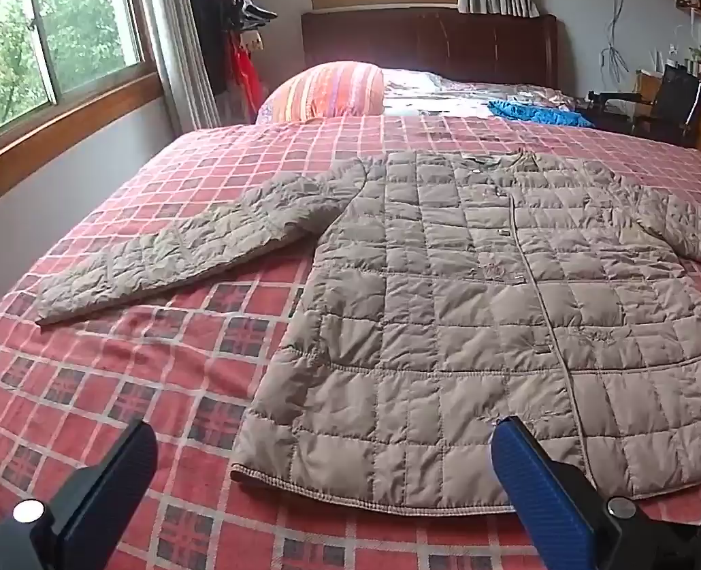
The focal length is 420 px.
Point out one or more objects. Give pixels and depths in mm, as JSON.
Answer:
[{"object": "quilted beige jacket", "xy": [495, 329], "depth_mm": 357}, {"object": "striped pillow", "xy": [325, 92], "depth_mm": 1574}]

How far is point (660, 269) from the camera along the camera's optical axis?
0.400m

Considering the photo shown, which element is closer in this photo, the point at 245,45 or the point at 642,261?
the point at 642,261

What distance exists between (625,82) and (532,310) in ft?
10.472

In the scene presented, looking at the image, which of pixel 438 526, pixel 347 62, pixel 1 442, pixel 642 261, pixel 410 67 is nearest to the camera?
pixel 438 526

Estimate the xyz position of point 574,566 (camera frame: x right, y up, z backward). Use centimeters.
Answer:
(4.8, -5.7, -6.3)

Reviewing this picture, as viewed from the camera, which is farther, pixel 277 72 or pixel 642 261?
pixel 277 72

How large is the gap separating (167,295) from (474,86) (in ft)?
8.400

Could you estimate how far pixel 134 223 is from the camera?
0.613 metres

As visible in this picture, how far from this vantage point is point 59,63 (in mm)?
1242

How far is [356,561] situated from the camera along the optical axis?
22.6cm

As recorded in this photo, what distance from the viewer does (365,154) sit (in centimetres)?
73.0

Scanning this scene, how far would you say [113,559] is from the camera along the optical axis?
0.719 feet

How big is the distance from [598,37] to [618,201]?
2.808 meters

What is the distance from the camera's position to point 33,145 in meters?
1.104

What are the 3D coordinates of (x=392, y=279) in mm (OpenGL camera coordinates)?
(42, 5, -414)

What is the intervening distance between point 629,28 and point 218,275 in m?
3.371

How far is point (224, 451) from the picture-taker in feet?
0.976
